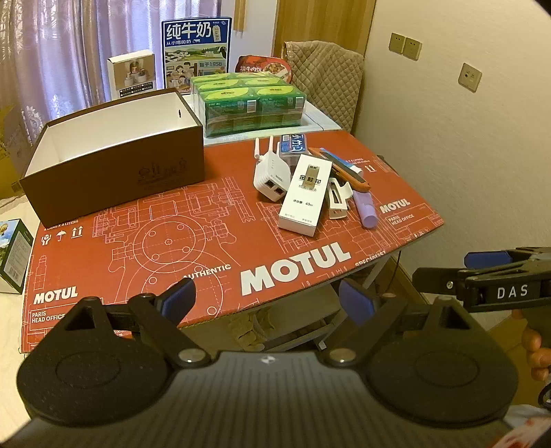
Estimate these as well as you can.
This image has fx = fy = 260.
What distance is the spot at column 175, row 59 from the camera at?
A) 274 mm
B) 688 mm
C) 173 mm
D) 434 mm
B

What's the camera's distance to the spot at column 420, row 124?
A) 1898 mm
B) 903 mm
B

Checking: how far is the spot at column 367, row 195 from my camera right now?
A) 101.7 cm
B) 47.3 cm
B

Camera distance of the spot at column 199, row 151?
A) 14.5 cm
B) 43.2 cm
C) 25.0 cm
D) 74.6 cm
B

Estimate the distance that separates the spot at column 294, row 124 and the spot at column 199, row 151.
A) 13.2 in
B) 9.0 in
A

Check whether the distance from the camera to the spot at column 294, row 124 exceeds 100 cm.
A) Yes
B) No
B

